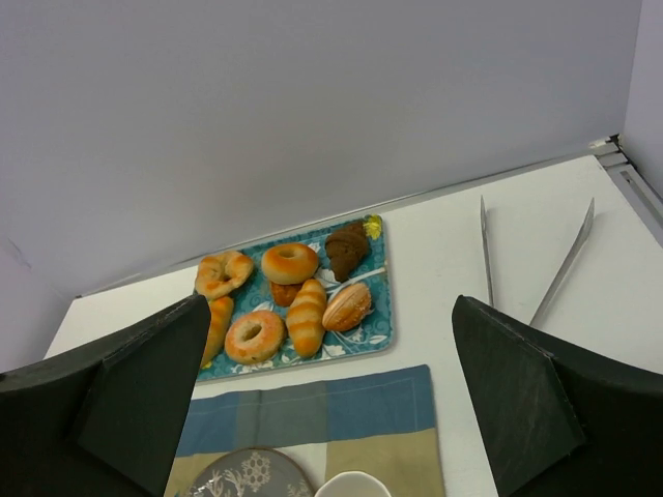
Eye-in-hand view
(1) Depth estimate for the spot at pixel column 450, row 391, please.
A. 48.6 centimetres
B. 100.5 centimetres
C. 208.0 centimetres
Solution: A
(2) Judging from the image, how far is the spot at pixel column 450, row 391 from the spot at pixel column 482, row 26?
A. 97.4 centimetres
B. 46.2 centimetres
Solution: B
(3) What's the depth of the spot at pixel column 482, row 26 in this frame?
A. 103.3 centimetres
B. 13.2 centimetres
C. 26.3 centimetres
D. 52.1 centimetres
Solution: D
